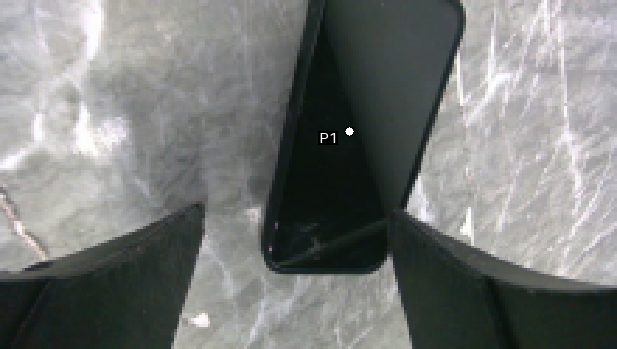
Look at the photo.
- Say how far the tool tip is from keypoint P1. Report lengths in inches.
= 1.9
